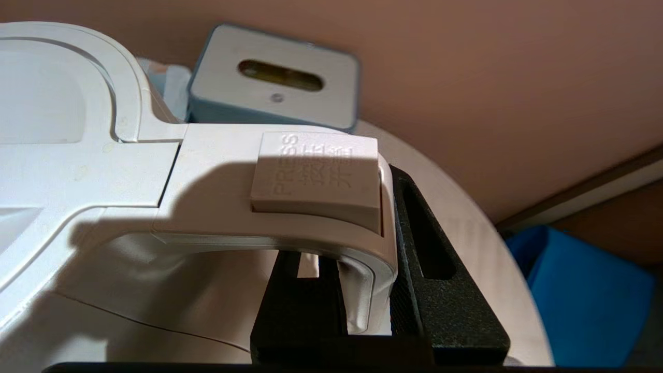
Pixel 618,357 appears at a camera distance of 64 cm.
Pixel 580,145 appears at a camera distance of 50 cm.
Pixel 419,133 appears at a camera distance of 50 cm.
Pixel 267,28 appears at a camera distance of 36 cm.
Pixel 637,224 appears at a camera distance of 59 cm.
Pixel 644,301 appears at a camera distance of 65 cm.
